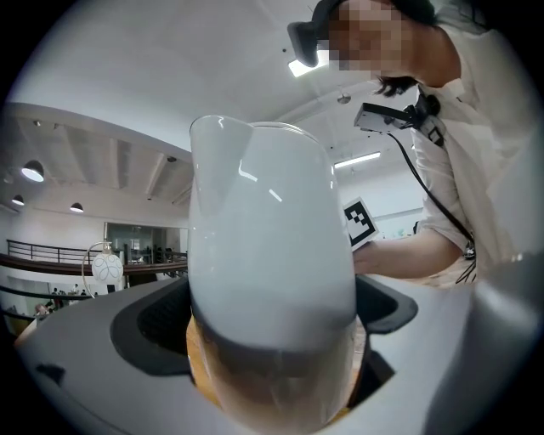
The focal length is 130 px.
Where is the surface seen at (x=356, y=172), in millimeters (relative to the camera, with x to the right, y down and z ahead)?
(2945, -1604, 3957)

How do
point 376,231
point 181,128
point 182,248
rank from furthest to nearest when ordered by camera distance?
point 182,248, point 181,128, point 376,231

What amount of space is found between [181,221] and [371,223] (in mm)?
7497

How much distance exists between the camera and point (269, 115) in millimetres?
2312

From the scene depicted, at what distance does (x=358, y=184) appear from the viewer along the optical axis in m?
3.932

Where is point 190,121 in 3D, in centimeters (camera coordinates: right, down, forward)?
(-108.5, -125.1, 127.6)

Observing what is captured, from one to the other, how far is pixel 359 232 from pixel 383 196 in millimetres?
4911

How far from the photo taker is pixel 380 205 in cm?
354.7

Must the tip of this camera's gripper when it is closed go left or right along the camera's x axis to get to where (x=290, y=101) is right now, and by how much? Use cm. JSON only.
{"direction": "right", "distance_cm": 32.0}

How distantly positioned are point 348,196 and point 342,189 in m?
0.349

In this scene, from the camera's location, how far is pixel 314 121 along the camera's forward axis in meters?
2.417

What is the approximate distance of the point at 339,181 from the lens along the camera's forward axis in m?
4.280

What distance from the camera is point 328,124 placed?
245.9 centimetres

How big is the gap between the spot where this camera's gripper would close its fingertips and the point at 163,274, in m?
5.662

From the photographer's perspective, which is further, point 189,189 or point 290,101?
point 189,189

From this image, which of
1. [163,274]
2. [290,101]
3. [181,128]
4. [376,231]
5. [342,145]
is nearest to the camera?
[376,231]

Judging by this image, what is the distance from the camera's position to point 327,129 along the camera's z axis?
103.17 inches

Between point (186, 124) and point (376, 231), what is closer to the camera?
point (376, 231)

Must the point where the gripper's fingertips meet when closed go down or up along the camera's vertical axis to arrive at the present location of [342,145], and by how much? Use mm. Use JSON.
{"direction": "up", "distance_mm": 2096}

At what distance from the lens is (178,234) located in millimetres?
5683

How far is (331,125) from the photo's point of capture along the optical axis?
8.109 ft

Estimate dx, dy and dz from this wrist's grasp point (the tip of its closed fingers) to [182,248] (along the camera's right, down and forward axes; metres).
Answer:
(-4.457, 1.485, 5.281)

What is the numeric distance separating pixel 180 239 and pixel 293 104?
695.0cm

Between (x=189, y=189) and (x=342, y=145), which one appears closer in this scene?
(x=342, y=145)

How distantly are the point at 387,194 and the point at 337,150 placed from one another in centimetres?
225.1

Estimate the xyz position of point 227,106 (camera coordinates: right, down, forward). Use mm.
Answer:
(-844, -2023, 1835)

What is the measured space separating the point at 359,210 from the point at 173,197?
7045 mm
